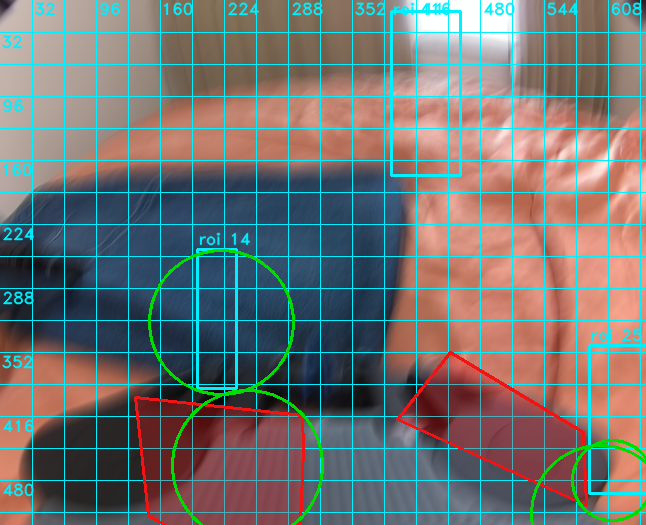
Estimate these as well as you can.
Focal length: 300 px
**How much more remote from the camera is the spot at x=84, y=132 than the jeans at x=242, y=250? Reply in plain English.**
750 mm, approximately.

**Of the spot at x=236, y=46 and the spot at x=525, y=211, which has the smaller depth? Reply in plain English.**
That would be the spot at x=525, y=211.

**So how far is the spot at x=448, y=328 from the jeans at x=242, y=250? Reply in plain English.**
148 mm

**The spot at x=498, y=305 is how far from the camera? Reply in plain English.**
It's roughly 163 mm from the lens.

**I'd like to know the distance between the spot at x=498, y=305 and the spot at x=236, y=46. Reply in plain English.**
Straight line: 1738 mm.

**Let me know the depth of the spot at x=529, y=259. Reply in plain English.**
It's roughly 187 mm from the lens.

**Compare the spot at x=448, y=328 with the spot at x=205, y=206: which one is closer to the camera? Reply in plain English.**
The spot at x=448, y=328, I think.

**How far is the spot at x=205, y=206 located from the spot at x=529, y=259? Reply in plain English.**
They're about 292 mm apart.

